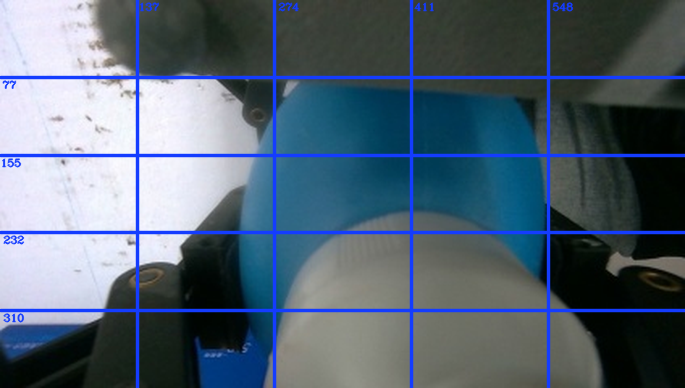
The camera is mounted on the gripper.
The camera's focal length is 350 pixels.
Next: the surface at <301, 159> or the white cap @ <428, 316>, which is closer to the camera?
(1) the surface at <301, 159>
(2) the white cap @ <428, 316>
2

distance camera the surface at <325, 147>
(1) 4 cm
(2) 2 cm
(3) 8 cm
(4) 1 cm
3

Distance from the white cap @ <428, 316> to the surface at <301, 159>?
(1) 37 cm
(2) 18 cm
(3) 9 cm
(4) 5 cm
4

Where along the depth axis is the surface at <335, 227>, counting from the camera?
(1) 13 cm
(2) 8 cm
2

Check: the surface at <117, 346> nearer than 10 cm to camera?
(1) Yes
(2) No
1

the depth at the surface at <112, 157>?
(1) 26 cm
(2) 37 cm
1

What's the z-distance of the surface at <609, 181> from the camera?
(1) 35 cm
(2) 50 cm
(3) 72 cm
1

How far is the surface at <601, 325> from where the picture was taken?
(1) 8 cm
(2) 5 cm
1

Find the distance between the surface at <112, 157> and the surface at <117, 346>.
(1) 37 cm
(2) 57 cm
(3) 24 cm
3

